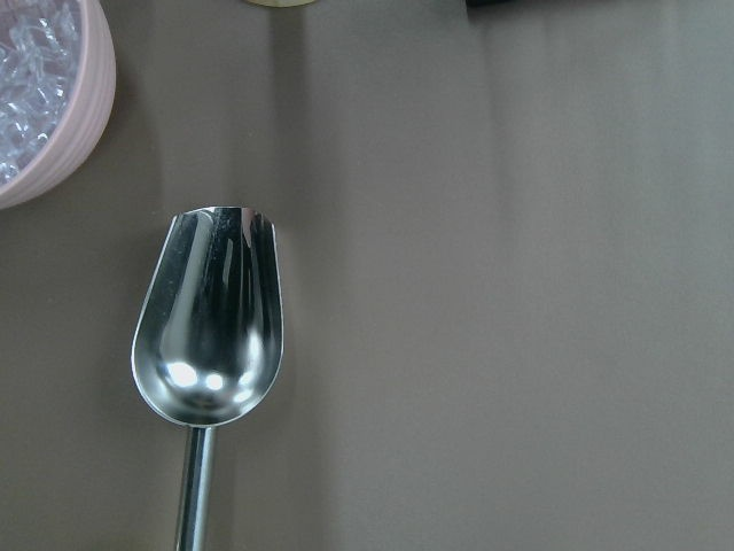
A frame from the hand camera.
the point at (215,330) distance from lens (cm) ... 35
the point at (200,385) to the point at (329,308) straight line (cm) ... 10
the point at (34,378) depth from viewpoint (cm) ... 39
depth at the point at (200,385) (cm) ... 35
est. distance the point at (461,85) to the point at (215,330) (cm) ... 24
